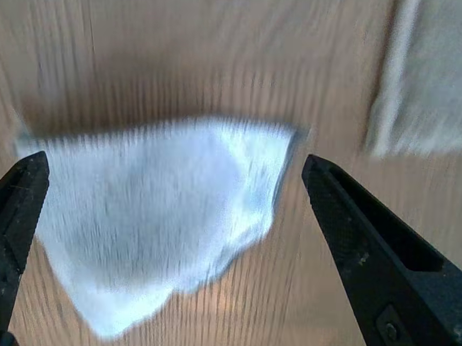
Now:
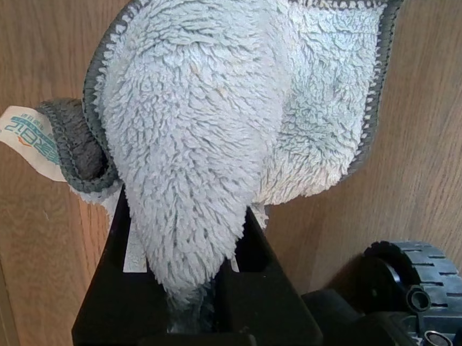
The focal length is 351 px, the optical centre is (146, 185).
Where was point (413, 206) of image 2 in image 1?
out of view
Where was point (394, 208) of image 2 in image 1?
out of view
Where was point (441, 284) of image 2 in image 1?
out of view
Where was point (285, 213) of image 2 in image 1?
out of view
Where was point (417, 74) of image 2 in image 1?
out of view
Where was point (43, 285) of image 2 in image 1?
out of view
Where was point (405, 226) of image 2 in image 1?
out of view
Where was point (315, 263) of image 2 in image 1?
out of view
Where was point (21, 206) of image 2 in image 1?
out of view
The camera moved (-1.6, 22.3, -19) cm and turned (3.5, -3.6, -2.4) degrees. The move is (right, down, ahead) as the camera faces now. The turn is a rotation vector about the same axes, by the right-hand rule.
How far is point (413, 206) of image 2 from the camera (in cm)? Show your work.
In image 1: out of view, so can't triangulate
Estimated depth ≈ 50.3 cm
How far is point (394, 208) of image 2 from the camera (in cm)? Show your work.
In image 1: out of view, so can't triangulate
Estimated depth ≈ 50.5 cm
